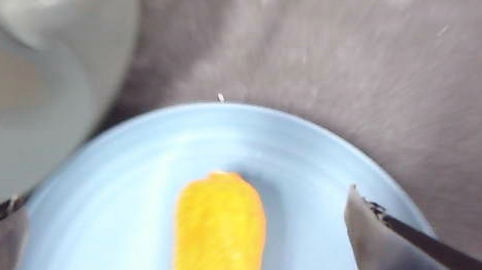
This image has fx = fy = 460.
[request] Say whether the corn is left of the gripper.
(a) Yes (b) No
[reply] b
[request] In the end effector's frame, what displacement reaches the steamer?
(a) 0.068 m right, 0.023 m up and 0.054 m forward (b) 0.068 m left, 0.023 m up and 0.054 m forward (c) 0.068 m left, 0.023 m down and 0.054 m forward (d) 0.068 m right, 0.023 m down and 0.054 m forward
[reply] b
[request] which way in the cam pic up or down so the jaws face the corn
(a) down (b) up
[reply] a
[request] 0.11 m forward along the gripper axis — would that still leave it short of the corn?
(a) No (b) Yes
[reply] a
